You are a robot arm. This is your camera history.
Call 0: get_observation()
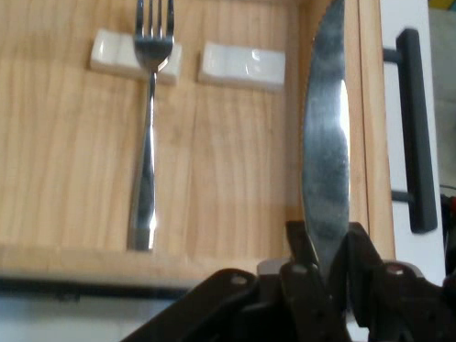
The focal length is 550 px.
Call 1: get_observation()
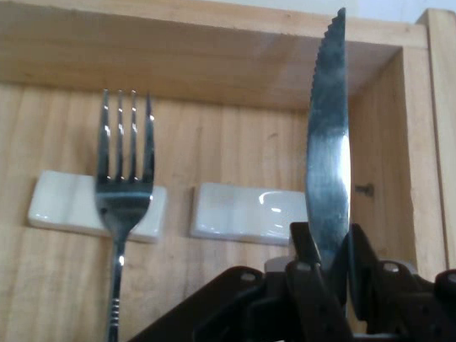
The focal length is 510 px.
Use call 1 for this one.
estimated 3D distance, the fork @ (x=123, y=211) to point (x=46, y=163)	65 millimeters.
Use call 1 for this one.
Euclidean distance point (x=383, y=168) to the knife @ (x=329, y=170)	120 millimeters.
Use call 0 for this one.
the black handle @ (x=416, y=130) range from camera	461 millimeters.
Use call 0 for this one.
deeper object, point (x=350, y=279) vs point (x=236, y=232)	Point (x=236, y=232).
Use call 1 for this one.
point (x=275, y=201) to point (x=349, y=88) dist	82 millimeters.
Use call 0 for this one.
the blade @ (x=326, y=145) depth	170 millimeters.
